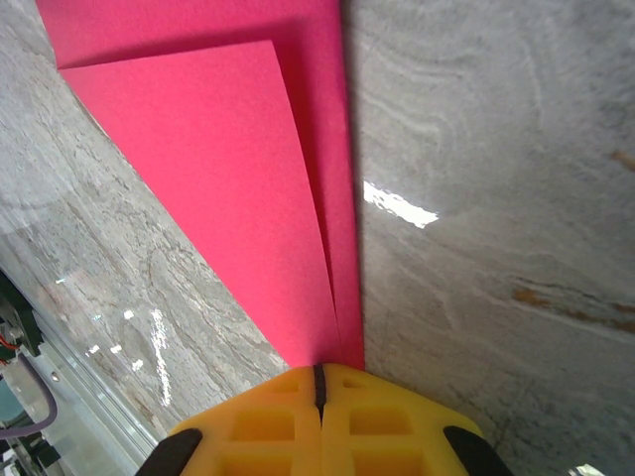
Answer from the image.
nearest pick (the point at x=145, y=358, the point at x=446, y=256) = point at x=446, y=256
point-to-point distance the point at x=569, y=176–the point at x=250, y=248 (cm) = 6.5
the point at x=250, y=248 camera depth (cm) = 9.1
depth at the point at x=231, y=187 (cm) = 8.6
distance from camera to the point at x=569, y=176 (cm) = 4.7
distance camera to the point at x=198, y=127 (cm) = 8.4
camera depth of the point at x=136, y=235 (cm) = 13.1
